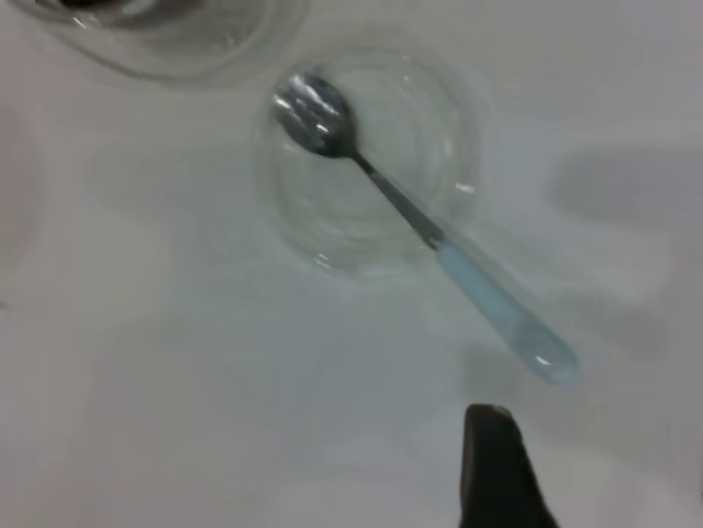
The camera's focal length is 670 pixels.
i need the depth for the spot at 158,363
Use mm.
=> I'd estimate 292mm.
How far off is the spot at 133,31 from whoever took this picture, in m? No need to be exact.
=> Roughly 0.28m.
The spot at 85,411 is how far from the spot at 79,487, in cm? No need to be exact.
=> I'd say 4cm.
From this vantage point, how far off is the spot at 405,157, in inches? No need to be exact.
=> Its depth is about 10in.
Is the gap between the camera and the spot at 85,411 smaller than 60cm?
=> yes
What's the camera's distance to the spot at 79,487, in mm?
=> Somewhere near 306mm.
